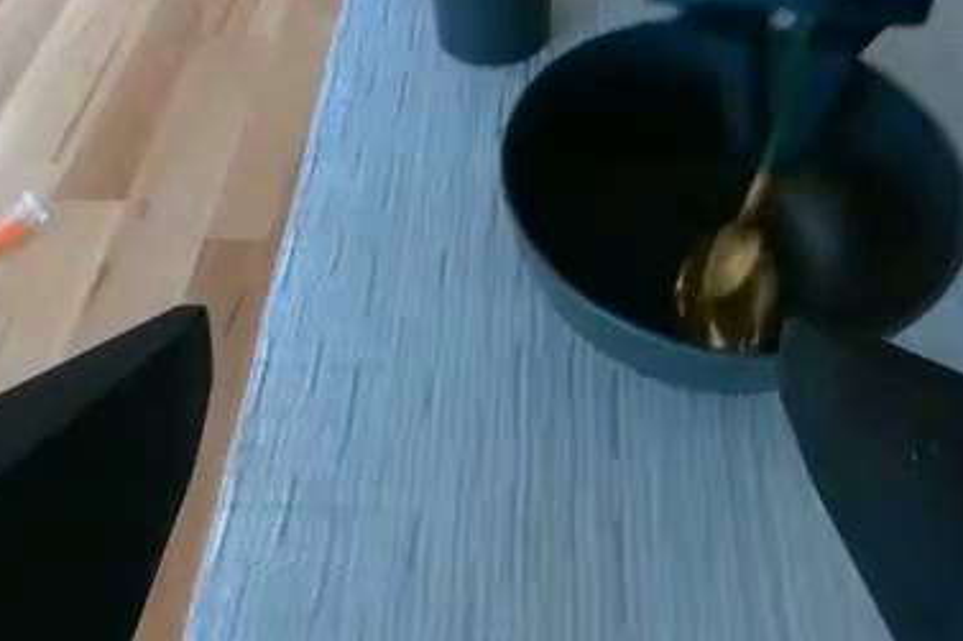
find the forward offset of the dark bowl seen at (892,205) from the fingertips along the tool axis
Approximately 175 mm
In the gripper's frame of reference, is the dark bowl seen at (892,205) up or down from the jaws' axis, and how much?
Down 41 mm
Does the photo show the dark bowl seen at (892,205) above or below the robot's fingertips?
Above
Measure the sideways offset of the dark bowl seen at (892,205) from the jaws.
Right 148 mm
